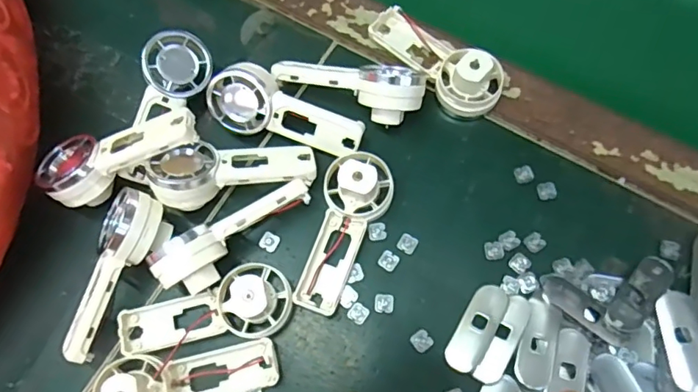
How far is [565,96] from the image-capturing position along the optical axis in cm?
33.2

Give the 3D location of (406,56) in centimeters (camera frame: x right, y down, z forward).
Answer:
(3.7, -8.9, 33.8)

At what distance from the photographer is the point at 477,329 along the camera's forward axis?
0.286m

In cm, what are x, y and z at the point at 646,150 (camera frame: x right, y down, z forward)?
(17.8, -2.7, 31.7)

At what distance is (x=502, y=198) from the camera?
0.311 m

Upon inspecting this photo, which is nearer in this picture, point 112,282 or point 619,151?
point 112,282

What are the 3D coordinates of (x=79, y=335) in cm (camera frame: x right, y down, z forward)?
(-13.8, 7.2, 27.2)

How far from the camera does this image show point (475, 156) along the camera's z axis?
321mm

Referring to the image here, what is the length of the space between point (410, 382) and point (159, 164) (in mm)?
182

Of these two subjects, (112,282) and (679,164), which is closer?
(112,282)

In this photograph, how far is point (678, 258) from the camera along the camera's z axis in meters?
0.294

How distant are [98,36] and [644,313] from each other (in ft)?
1.235

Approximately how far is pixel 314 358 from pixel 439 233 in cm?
9.9

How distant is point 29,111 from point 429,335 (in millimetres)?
260

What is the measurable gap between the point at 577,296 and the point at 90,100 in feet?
1.045

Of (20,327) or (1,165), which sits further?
(20,327)

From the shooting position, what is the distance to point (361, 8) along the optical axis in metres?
0.359

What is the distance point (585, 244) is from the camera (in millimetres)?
300

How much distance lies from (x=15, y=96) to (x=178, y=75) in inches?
3.39

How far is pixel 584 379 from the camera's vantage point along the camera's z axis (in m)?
0.273

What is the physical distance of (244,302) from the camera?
0.885 ft
